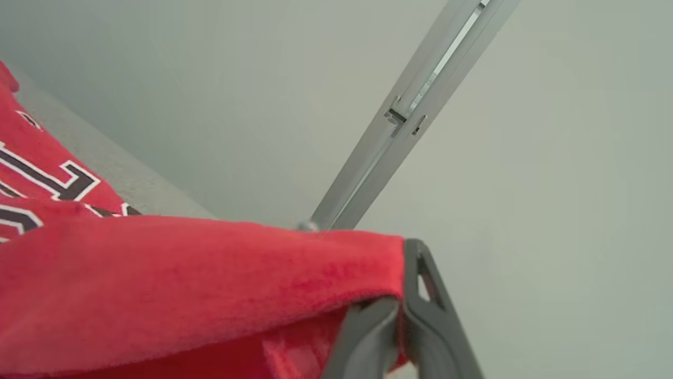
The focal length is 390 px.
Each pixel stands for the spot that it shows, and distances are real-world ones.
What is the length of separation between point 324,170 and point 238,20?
0.771 ft

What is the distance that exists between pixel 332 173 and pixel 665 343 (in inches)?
21.45

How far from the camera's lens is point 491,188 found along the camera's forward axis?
0.520 meters

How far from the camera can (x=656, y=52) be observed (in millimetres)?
403

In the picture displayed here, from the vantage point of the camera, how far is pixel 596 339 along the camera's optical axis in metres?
0.500

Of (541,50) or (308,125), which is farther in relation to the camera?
(308,125)

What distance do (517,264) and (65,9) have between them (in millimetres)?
769

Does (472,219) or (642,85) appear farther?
(472,219)

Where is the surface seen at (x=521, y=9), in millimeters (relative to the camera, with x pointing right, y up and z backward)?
(225, 219, -460)

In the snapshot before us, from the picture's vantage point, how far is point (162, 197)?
1.171 ft

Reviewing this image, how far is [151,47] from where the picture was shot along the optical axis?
0.615m

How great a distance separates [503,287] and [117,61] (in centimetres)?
67.6

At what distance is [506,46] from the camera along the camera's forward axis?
1.577 feet

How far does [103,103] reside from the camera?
67.3cm

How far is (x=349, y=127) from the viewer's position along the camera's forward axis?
0.586 m

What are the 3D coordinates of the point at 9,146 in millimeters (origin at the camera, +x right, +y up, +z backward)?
(-223, 29, -291)

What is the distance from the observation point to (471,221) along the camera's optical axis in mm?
543

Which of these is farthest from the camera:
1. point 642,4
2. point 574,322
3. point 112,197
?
point 574,322

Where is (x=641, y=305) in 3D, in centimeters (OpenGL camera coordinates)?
(41.7, -15.8, -46.8)

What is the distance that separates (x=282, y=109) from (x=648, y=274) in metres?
0.556

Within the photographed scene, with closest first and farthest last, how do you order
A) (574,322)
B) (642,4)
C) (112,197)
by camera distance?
(112,197) → (642,4) → (574,322)

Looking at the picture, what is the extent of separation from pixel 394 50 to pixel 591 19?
0.238 metres

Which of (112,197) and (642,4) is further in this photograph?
(642,4)
